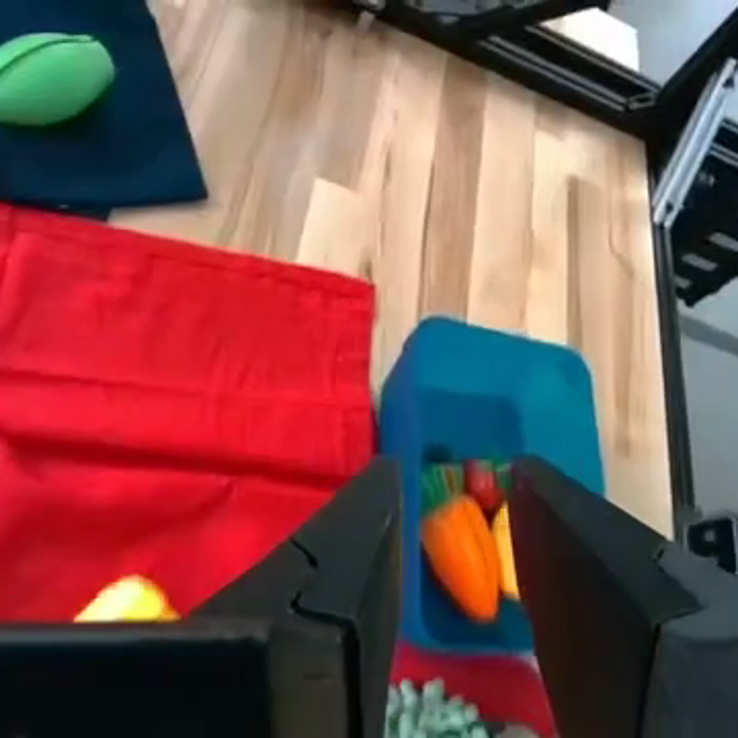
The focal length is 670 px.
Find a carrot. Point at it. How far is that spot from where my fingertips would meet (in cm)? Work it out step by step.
Where the fingertips would meet: pixel (467, 491), depth ≈ 11.0 cm
Carrot: pixel (458, 544), depth ≈ 38.1 cm
Ahead = object depth - fingertip depth = 38.1 - 11.0 = 27.1 cm
Right of the fingertips ≈ 2.0 cm
Down from the fingertips ≈ 7.8 cm
Total distance = √(ahead² + right² + down²) = √(27.1² + 2.0² + 7.8²) = 28.3 cm
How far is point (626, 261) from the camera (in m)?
0.601
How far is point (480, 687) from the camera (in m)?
0.380
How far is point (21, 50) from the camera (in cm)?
38.3
